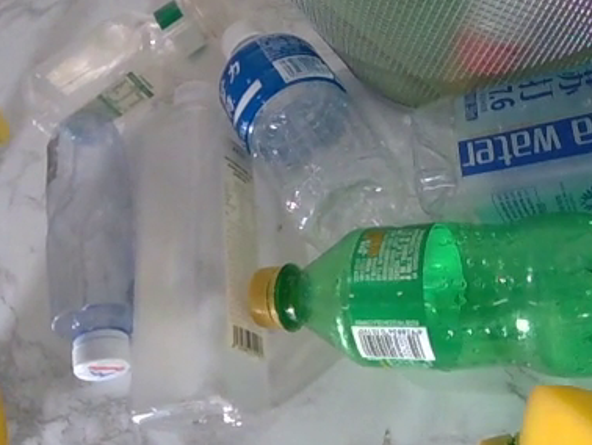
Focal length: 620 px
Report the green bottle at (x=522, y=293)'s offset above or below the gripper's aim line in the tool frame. Shift 0.060 m down.
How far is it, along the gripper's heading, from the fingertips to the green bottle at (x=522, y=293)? 0.117 m ahead.
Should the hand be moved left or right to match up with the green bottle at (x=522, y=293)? Going by the photo, right.
